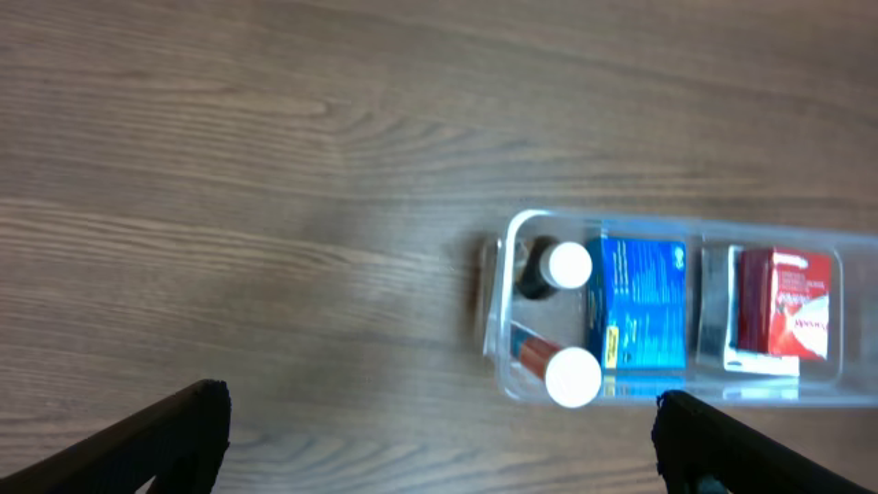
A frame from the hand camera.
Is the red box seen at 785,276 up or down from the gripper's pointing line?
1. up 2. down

2. down

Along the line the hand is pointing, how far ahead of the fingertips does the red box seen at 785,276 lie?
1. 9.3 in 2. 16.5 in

1. 9.3 in

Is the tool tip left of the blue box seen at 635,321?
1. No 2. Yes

2. Yes

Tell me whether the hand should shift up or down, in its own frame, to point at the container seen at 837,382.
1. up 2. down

2. down

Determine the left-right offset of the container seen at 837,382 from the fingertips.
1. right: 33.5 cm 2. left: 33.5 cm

1. right: 33.5 cm

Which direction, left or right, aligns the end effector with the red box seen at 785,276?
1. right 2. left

1. right

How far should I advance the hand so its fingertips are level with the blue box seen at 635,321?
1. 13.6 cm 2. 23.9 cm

2. 23.9 cm

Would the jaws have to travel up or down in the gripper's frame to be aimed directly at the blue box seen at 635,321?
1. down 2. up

1. down

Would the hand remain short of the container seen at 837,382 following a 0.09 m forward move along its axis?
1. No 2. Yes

2. Yes

